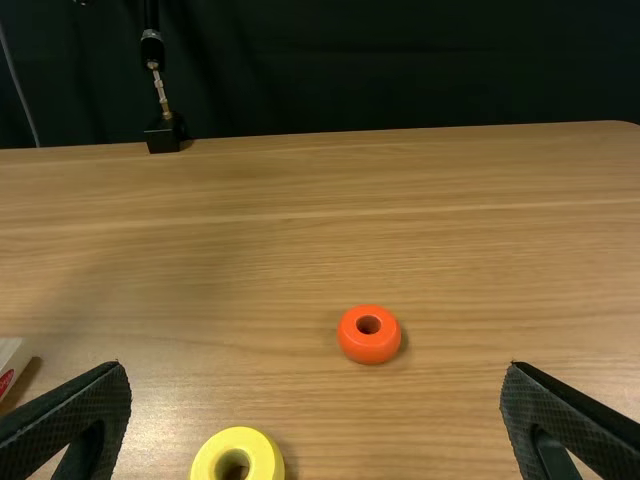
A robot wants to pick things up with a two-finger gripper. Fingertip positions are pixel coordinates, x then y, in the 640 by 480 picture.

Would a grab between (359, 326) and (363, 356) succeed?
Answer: No

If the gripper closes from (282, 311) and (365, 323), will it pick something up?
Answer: No

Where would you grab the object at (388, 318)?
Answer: [[323, 338], [414, 346]]

